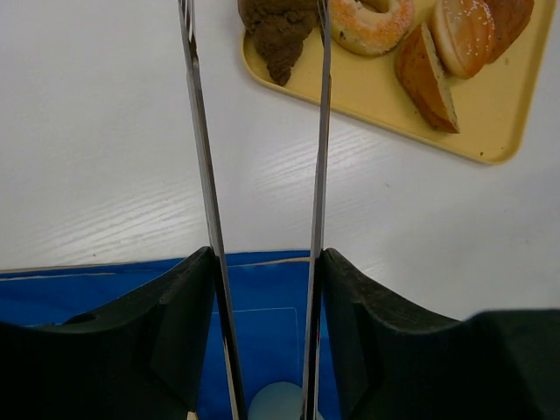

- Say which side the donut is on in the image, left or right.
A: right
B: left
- A
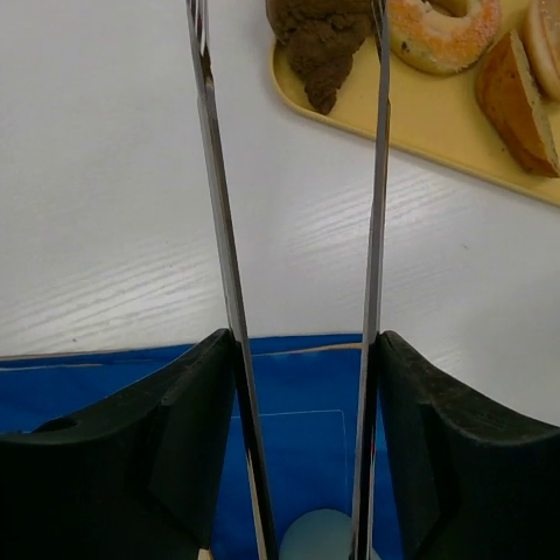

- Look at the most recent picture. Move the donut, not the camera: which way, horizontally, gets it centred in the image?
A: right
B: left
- B
